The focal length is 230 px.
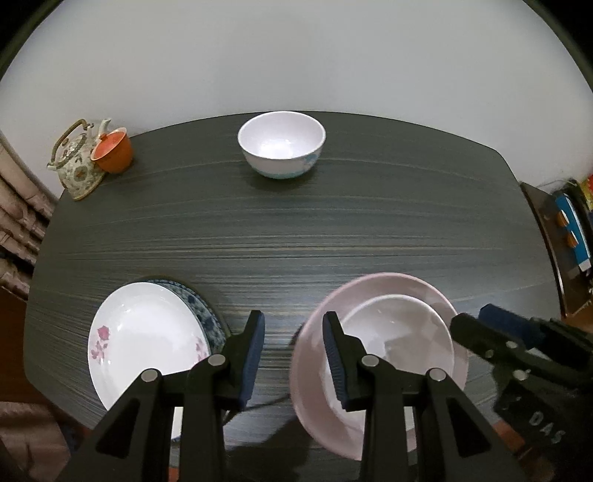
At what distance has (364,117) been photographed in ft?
1.177

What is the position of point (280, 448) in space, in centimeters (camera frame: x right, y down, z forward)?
(-1.2, 19.0, 16.3)

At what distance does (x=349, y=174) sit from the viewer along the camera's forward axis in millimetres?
294

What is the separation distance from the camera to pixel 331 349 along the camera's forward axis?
9.1 cm

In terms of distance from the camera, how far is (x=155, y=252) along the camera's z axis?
0.821 feet

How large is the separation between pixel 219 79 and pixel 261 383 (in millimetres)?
452

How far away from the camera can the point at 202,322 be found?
19.5 cm

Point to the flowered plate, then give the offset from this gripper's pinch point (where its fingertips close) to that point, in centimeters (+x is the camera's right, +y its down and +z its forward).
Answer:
[148,334], offset (-15.2, 5.0, 6.7)

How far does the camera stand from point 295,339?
0.210m

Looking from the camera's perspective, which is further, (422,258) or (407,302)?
(422,258)

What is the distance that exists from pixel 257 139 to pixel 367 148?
174mm

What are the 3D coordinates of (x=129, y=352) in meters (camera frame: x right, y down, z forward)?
(-0.181, 0.109, 0.189)

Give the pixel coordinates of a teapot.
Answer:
[74,167]

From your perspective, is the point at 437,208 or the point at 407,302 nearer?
the point at 407,302

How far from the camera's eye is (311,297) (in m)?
0.227

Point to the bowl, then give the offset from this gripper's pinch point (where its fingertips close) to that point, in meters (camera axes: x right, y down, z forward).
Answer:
(282,145), offset (-0.013, -0.185, 0.159)

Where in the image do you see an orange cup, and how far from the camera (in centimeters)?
(113, 150), 25.9 centimeters

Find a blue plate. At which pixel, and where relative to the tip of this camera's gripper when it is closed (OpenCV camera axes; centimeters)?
(208, 319), offset (-7.8, 2.6, 6.7)

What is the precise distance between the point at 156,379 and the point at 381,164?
1.156 feet

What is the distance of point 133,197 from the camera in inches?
11.41

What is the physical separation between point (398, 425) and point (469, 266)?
0.286 metres

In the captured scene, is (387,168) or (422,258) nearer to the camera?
(422,258)
